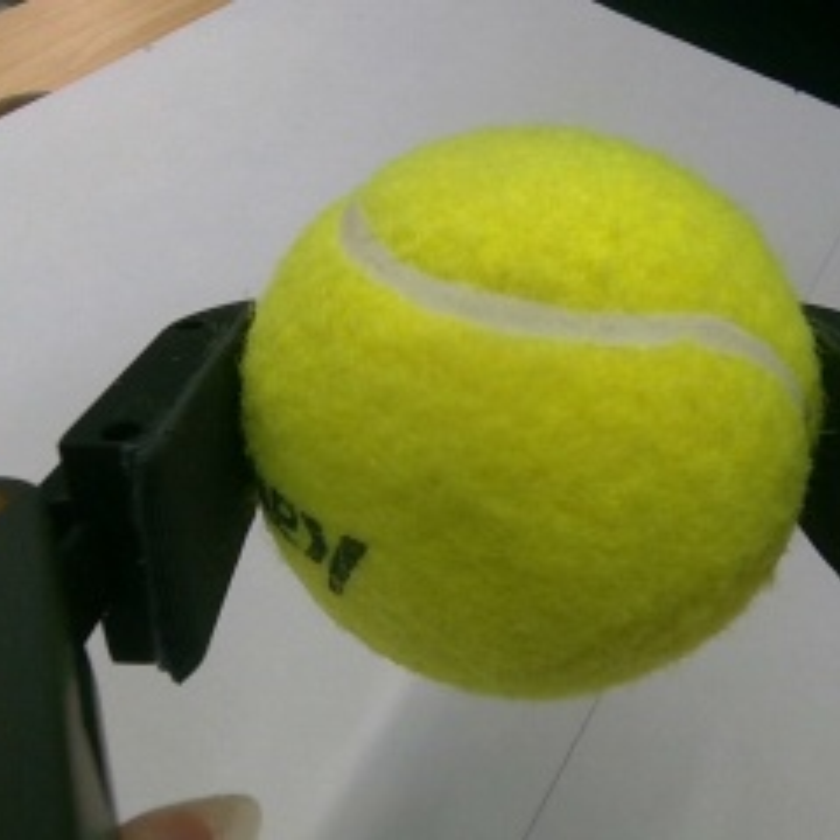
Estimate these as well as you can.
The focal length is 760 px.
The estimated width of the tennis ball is 0.066m.
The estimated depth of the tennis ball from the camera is 0.073m.
